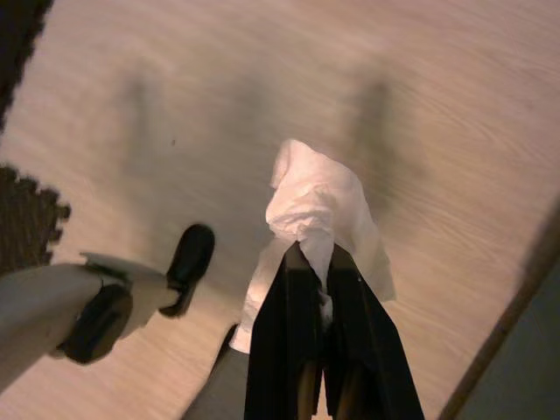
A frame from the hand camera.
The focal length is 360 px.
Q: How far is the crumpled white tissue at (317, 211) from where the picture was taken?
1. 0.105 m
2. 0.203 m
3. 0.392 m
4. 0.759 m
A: 1
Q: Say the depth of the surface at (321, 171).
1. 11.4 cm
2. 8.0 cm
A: 1
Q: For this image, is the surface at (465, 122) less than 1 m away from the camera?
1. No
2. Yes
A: 2
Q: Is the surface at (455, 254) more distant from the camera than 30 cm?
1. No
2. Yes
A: 2
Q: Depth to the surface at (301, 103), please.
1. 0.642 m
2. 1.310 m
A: 1
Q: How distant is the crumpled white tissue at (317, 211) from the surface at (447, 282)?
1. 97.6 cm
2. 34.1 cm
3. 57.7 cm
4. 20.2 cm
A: 3
